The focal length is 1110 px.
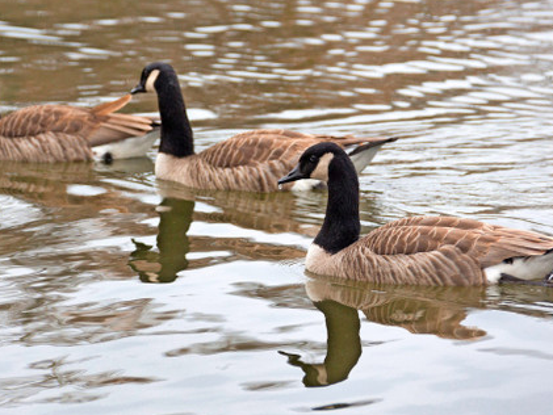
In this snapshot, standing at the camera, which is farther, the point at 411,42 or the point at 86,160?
the point at 411,42

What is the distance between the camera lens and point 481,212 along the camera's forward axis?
12.2m

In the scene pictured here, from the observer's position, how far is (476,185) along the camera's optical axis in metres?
13.2

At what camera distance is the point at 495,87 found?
18.6 m

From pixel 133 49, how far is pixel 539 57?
7.84m

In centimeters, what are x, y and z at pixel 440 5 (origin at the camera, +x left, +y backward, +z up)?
(-384, -2612, 472)

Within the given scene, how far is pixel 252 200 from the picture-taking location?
532 inches

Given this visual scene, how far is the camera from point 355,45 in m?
22.3

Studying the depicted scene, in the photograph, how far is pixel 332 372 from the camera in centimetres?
822

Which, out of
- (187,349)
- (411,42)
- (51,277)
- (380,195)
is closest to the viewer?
(187,349)

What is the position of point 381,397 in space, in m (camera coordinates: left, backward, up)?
(-0.72, -7.69, -1.31)

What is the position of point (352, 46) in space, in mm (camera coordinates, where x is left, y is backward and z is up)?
(-1516, -22157, 3204)

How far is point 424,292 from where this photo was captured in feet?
31.9

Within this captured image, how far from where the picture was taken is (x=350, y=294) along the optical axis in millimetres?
10068

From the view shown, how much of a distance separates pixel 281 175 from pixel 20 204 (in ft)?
10.5

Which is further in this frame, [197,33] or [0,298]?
[197,33]

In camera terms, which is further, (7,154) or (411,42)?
(411,42)

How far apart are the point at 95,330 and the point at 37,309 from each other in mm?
807

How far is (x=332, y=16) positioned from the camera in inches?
983

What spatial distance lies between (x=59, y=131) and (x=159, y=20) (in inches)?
376

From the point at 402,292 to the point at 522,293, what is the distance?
103 centimetres

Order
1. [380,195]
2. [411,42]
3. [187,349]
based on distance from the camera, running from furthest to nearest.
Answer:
[411,42], [380,195], [187,349]

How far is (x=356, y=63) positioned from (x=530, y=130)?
565 centimetres
